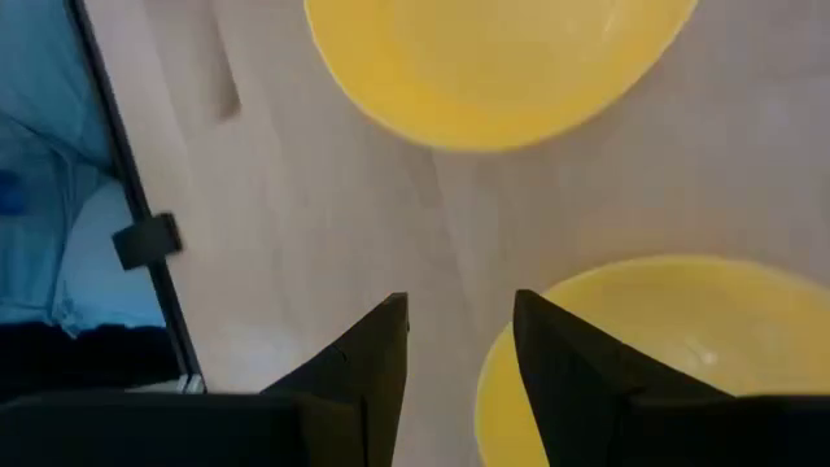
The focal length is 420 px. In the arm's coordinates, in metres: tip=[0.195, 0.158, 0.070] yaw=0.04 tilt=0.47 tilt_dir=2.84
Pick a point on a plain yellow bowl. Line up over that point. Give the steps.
Plain yellow bowl: at (476, 73)
Going straight down, the gripper lands at: (517, 248)
Gap right in the picture ≈ -0.018 m
Gap up in the picture ≈ 0.070 m
Picture right, in the arm's axes = (cos(yaw), sin(yaw)) = (cos(0.04), sin(0.04)) = (0.999, 0.040)
Picture up, in the arm's axes = (-sin(yaw), cos(yaw)) = (-0.040, 0.999)
Move = gap right · picture right + gap up · picture up = -0.018 · (0.999, 0.040) + 0.070 · (-0.040, 0.999) = (-0.021, 0.069) m
New position = tip + move = (0.195, 0.158) + (-0.021, 0.069) = (0.174, 0.227) m
Length of the move = √((-0.021)² + 0.069²) = 0.072 m
Lined up before moving (within 0.02 m)? 0.072 ≥ 0.02, so no
